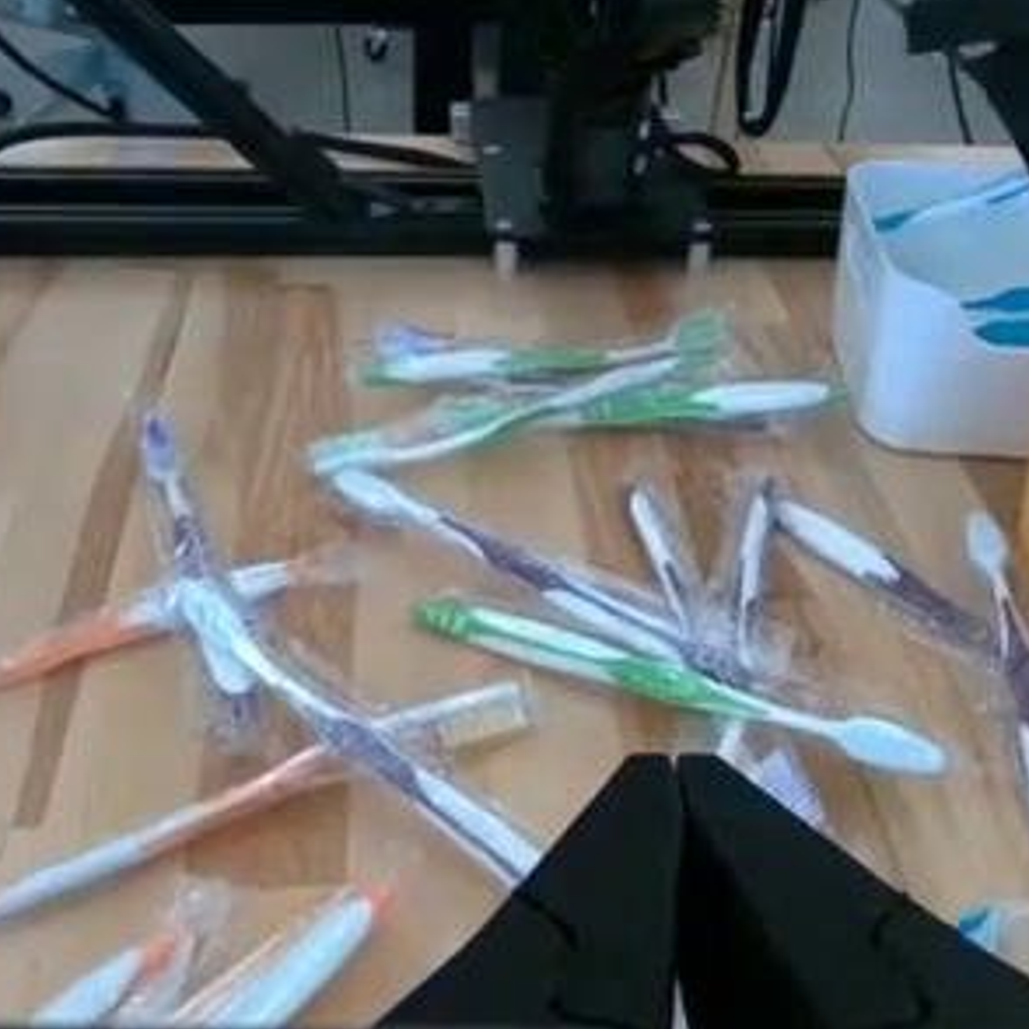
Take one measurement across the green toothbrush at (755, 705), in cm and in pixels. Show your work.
Physical size ≈ 18.6 cm
Edge pixels: (415, 605), (942, 761)
Size in pixels = √((942 - 415)² + (761 - 605)²) = 550 px
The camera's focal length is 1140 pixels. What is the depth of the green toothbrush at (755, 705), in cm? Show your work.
Depth = focal length · physical size / size in pixels = 1140 · 18.6 / 550 = 38.6 cm
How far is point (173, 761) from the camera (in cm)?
35.4
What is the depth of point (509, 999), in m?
0.061
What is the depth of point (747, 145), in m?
0.758
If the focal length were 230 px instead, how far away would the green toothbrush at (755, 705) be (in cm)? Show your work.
Depth = focal length · physical size / size in pixels = 230 · 18.6 / 550 = 7.8 cm
